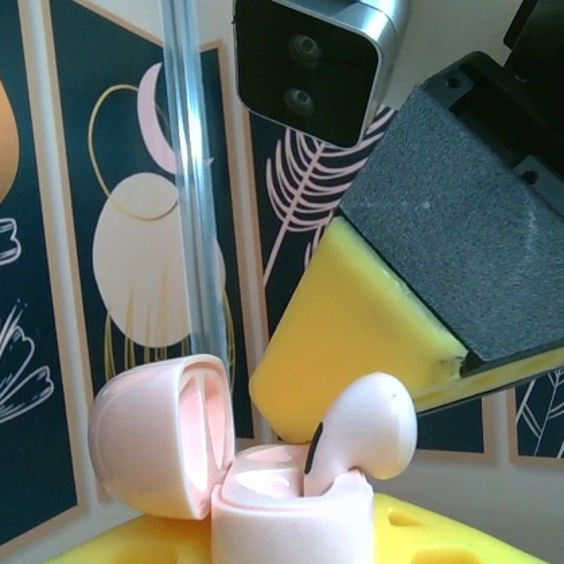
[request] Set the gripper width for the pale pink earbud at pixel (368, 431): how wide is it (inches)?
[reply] approx. 0.6 in
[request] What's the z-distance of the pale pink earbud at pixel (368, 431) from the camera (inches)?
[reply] approx. 2.9 in
